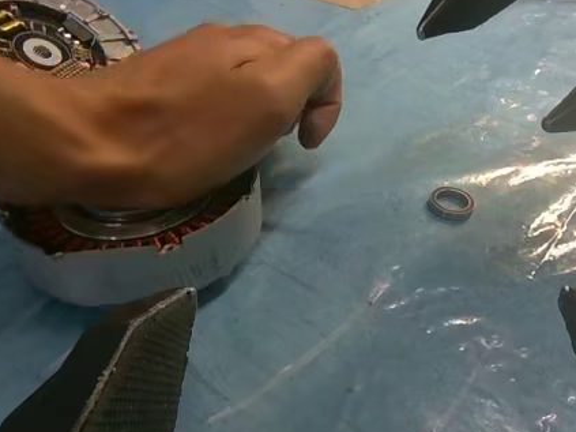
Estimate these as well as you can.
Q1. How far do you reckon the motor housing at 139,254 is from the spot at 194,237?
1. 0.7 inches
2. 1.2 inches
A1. 1

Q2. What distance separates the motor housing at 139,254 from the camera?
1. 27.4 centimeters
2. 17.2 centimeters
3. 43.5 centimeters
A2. 2

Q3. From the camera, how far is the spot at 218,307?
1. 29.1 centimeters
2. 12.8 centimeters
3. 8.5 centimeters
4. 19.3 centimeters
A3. 4

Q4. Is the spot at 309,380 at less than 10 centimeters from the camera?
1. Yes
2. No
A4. 2

